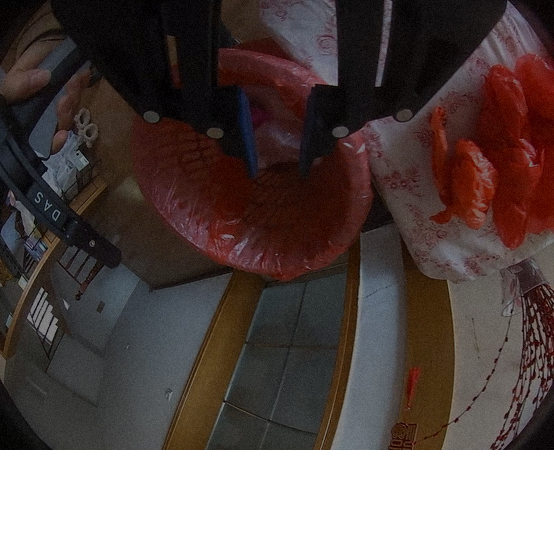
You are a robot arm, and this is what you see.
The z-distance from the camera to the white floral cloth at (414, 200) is 176 mm.
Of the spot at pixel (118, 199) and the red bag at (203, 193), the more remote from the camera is the spot at pixel (118, 199).
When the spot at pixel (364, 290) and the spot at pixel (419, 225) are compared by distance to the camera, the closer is the spot at pixel (419, 225).
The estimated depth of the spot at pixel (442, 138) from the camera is 110 mm.
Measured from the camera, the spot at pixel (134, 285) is 3881 mm away.
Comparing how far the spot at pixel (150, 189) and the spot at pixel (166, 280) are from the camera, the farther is the spot at pixel (166, 280).
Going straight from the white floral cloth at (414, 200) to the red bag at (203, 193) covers 301 mm.
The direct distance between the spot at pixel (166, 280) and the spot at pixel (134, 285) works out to 2070 mm.
